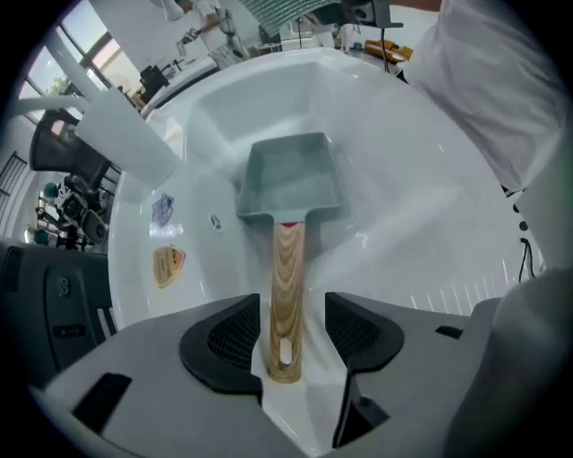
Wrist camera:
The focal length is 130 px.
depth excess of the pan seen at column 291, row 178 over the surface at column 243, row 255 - 43 mm.
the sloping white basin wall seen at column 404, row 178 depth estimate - 183 mm.
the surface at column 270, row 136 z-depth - 305 mm.
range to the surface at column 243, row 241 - 168 mm.
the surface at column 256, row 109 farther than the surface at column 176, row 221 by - 149 mm.
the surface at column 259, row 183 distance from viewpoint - 195 mm.
